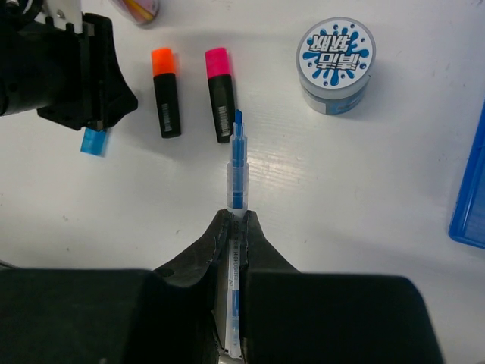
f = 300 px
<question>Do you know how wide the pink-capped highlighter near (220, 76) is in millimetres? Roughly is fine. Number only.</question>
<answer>25</answer>
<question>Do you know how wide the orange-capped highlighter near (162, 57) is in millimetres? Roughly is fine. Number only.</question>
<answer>25</answer>
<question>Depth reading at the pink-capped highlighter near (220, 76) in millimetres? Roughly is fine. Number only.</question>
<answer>325</answer>
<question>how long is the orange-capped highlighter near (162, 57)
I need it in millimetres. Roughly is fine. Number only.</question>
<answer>105</answer>
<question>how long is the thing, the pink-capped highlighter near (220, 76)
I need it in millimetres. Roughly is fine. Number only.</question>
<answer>104</answer>
